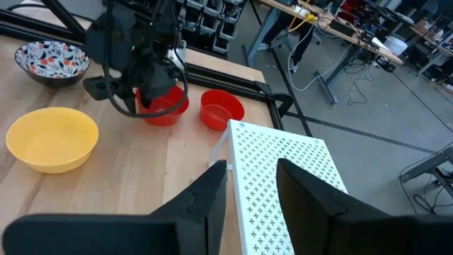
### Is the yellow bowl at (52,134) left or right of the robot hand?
Left.

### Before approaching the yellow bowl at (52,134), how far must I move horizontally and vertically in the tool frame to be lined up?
Left by 320 mm and down by 95 mm.

